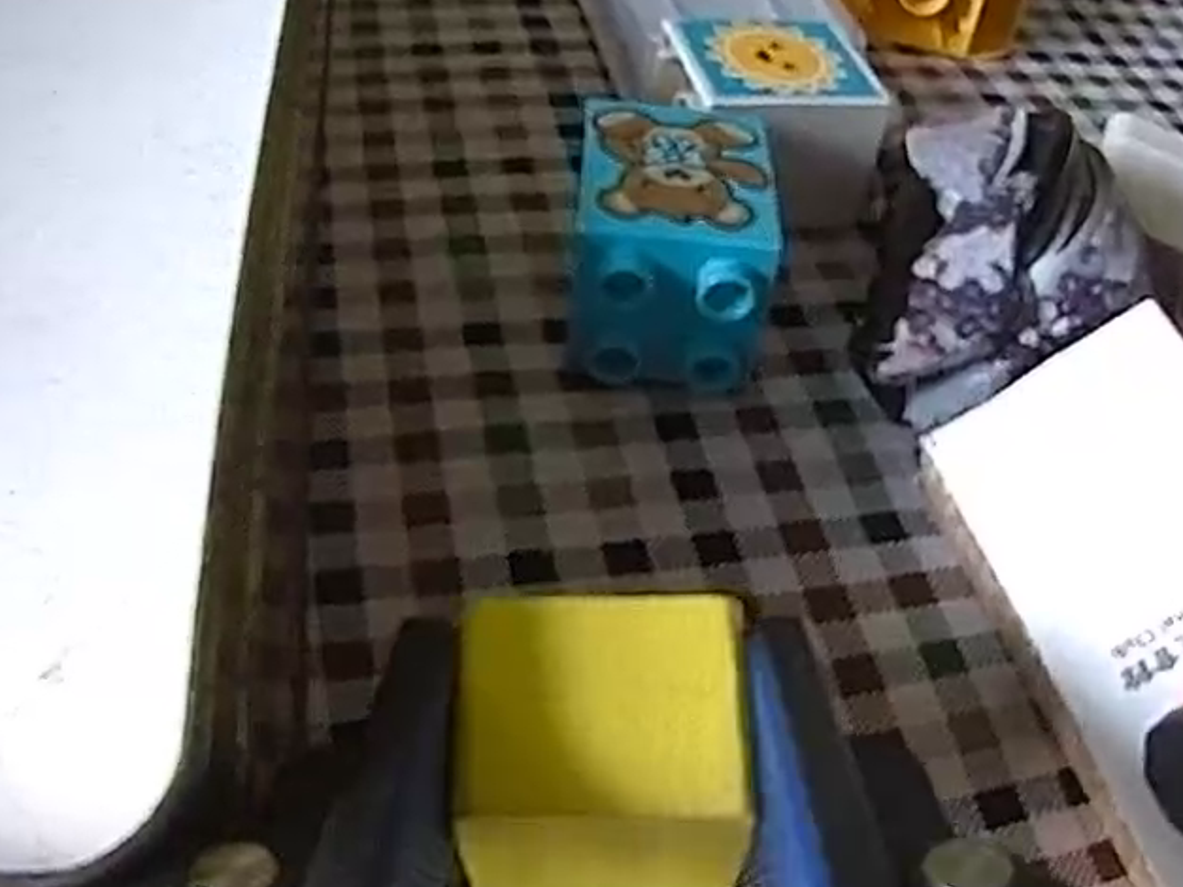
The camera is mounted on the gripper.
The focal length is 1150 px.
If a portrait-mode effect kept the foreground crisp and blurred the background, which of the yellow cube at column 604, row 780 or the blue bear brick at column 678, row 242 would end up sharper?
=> The yellow cube
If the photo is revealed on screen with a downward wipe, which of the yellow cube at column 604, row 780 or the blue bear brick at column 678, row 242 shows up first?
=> The blue bear brick
